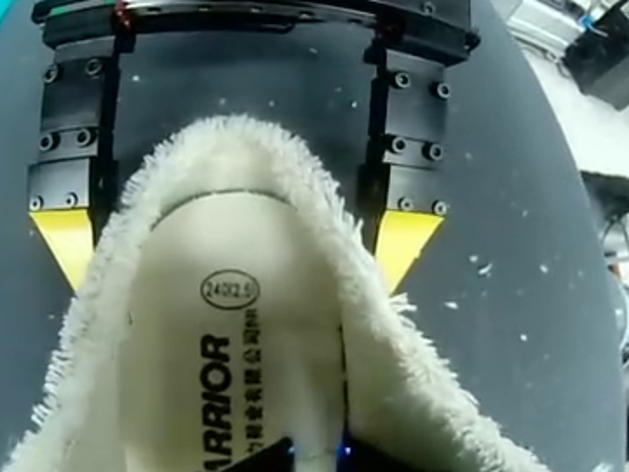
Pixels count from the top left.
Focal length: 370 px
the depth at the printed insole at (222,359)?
10.2cm
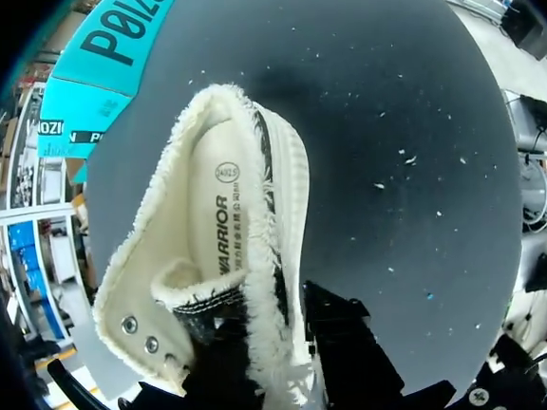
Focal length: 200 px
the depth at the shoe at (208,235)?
11.2cm
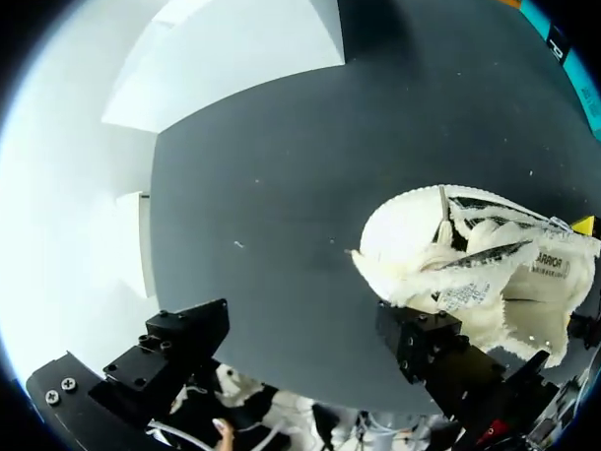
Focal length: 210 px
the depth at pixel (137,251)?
67.9cm
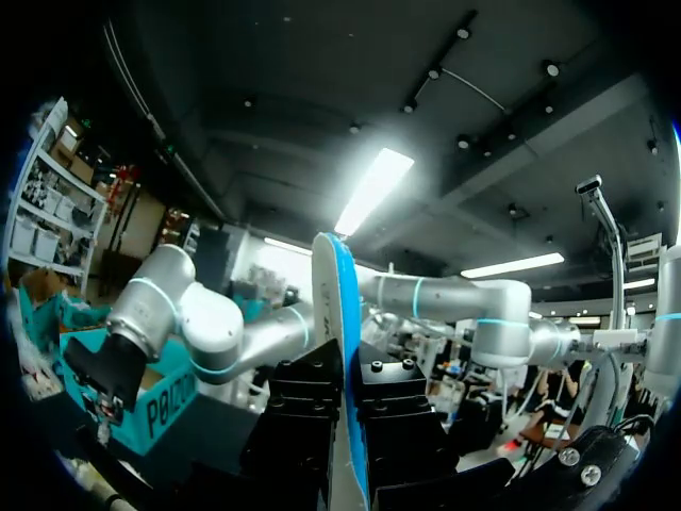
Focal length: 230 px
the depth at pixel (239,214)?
419.5cm
